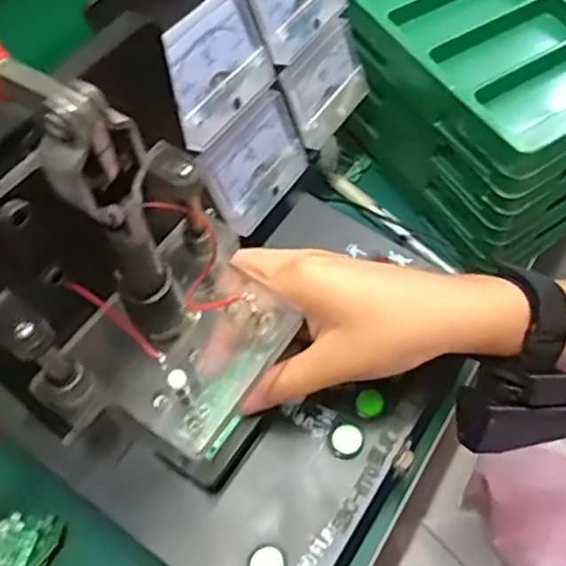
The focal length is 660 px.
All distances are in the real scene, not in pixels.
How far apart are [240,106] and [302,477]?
19.4 centimetres

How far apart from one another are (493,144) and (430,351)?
12.8 centimetres

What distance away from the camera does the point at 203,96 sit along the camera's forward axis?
332mm

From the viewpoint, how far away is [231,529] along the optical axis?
0.338 metres

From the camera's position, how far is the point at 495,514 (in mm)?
551

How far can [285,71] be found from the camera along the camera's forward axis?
37.3 cm

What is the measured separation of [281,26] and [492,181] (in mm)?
151

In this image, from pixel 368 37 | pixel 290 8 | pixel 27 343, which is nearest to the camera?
pixel 27 343

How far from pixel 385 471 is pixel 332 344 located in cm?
8.0

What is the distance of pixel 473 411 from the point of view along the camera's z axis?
0.338 m

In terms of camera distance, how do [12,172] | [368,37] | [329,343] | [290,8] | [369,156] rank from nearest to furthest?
[12,172], [329,343], [290,8], [368,37], [369,156]

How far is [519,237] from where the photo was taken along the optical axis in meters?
0.416

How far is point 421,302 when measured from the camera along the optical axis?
1.043ft

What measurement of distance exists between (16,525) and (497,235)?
0.319 meters

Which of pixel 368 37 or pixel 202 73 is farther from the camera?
pixel 368 37

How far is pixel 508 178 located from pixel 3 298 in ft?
0.863

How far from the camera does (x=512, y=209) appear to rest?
38.4cm

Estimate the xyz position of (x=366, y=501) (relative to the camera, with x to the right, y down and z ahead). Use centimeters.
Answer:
(4.3, 10.8, 34.1)

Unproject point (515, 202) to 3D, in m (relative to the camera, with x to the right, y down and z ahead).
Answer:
(0.138, -0.049, 0.379)

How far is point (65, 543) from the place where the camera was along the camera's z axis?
0.387m

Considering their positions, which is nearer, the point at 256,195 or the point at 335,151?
the point at 256,195

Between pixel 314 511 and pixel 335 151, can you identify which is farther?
pixel 335 151

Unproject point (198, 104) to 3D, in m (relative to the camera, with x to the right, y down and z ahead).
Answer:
(-0.042, -0.091, 0.330)
